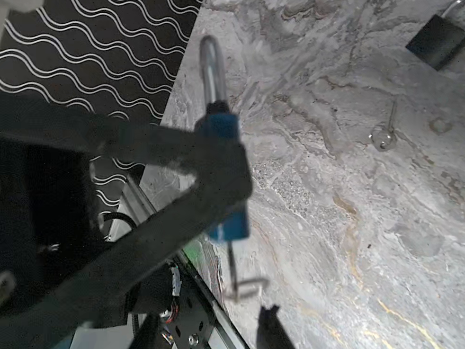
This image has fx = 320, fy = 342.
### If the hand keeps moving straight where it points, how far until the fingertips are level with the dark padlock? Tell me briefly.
About 0.178 metres, forward only.

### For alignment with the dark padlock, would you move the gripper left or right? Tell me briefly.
It's right for the dark padlock.

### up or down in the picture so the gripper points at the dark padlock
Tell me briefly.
Move up in the image.

